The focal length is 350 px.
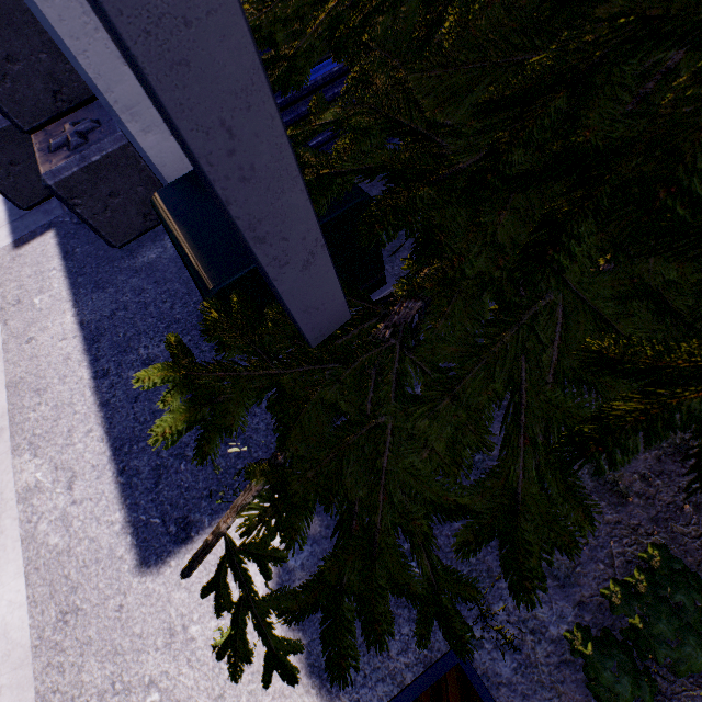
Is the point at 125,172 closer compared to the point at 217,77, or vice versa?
the point at 217,77

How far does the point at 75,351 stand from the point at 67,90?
279cm

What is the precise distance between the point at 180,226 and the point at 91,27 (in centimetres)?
121

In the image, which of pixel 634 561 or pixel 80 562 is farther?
pixel 80 562

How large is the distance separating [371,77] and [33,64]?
417 cm

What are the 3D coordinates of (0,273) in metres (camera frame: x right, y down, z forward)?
(-4.72, -1.04, 4.73)

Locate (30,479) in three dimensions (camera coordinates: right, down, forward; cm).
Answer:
(-287, 115, 313)

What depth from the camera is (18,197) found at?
491cm

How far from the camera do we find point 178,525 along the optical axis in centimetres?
269

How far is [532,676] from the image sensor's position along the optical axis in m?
2.01

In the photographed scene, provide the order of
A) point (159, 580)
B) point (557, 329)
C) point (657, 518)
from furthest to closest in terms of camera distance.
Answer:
point (159, 580) > point (657, 518) > point (557, 329)

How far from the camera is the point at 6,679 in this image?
2516mm

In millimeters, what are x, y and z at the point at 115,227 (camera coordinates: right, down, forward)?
(-2689, -1410, 4012)

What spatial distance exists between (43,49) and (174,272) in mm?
2380

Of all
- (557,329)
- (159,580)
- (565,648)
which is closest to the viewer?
(557,329)

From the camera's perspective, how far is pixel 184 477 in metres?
2.85

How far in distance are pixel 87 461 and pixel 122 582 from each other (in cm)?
111

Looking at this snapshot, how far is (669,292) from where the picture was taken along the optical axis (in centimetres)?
114

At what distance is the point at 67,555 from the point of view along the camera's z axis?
276 centimetres

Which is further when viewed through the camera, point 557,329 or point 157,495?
point 157,495

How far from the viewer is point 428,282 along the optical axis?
1175 millimetres

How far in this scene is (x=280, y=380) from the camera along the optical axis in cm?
119

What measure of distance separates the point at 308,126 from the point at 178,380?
1.37 meters
